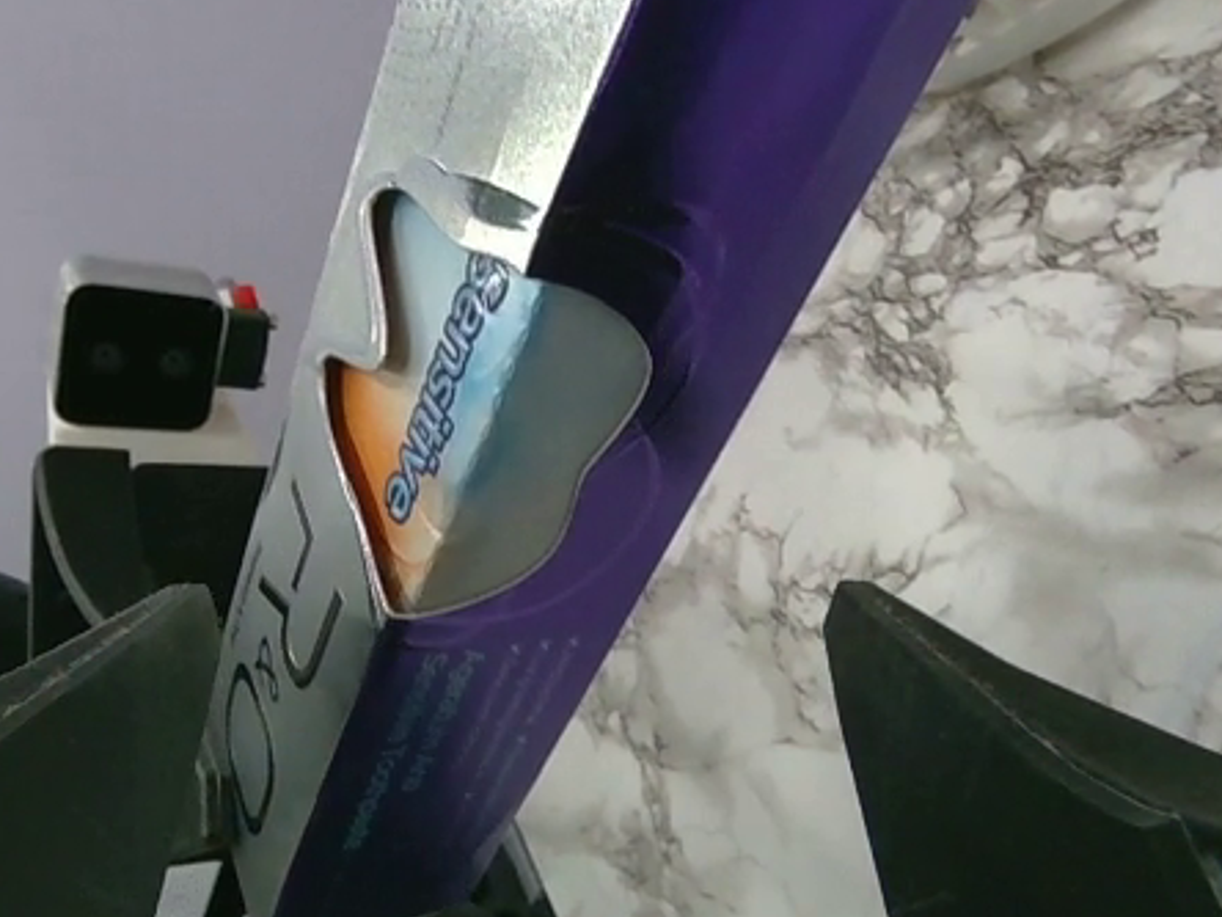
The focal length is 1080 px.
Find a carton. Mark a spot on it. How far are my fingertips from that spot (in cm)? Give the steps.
Where the fingertips would meet: pixel (516, 611), depth: about 14.9 cm
Carton: pixel (678, 15), depth: about 9.7 cm
Forward = object depth - fingertip depth = 9.7 - 14.9 = -5.2 cm
Right of the fingertips: about 1.7 cm
Down from the fingertips: about -6.1 cm
Distance = sqrt(forward^2 + right^2 + down^2) = sqrt((-5.2)^2 + 1.7^2 + (-6.1)^2) = 8.2 cm
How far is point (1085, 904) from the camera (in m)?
0.076
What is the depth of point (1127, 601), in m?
0.299
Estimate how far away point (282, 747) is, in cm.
16.2
